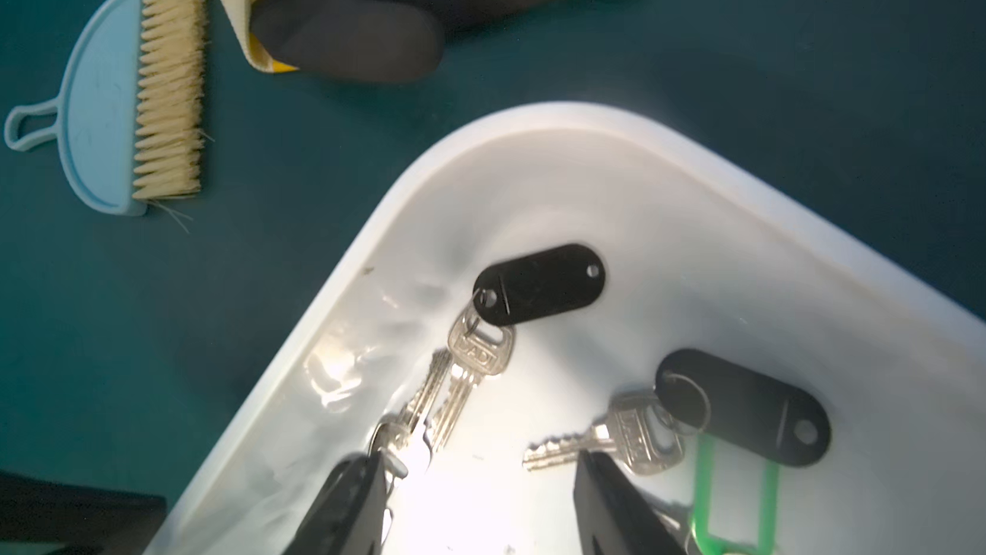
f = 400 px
Prompt: Suppose this picture is shown in an ordinary, unmirrored preview. Does the key at column 482, row 355 appear on the right or left side of the black tag at column 763, row 415?
Response: left

Prompt: Of the key at column 482, row 355 or the black tag at column 763, row 415, which would a right-moving sweep hit last?
Response: the black tag

